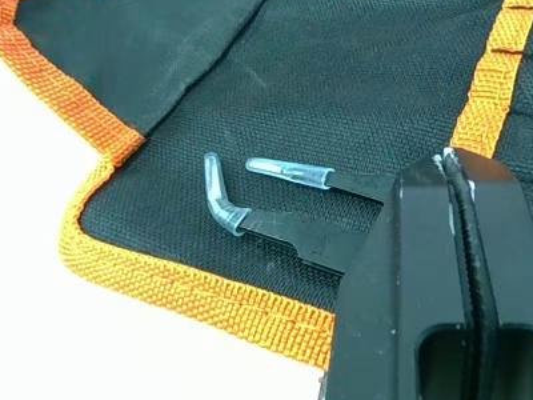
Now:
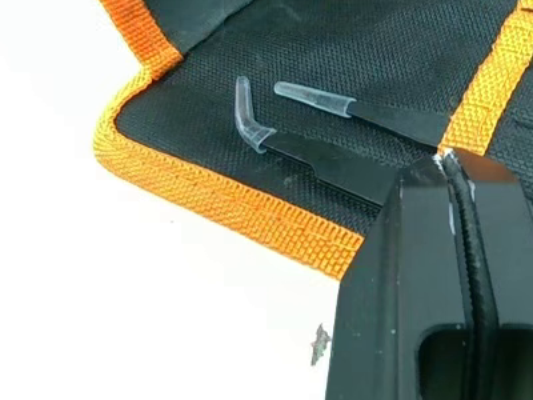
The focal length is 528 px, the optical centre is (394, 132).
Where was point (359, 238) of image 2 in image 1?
hidden
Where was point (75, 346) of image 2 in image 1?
[95, 378]
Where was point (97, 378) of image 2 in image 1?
out of view
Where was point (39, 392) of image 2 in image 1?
out of view
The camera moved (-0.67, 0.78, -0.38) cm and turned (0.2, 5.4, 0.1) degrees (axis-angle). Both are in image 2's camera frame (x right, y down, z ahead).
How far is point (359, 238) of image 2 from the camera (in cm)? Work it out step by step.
In image 1: hidden, so can't triangulate
Depth ≈ 10.5 cm
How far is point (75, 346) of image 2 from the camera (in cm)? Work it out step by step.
In image 1: (95, 378)
Lens distortion: too large to triangulate
Depth ≈ 10.0 cm
